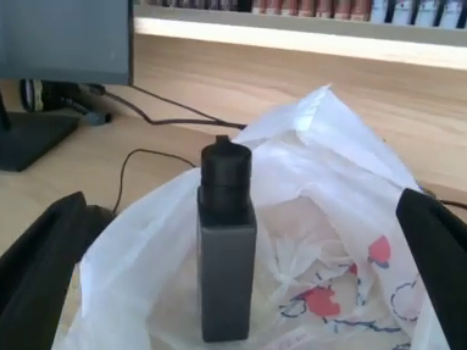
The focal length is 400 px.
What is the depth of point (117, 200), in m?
0.439
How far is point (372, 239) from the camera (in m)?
0.332
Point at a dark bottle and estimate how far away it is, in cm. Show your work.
Location: (224, 207)
Opposite edges: (198, 239), (255, 239)
Size in the image = 255 - 198 = 57 px
Real size ≈ 3.0 cm
Distance = focal length · real size / size in the image = 400 · 3.0 / 57 = 21.1 cm
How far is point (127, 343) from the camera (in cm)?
23.3
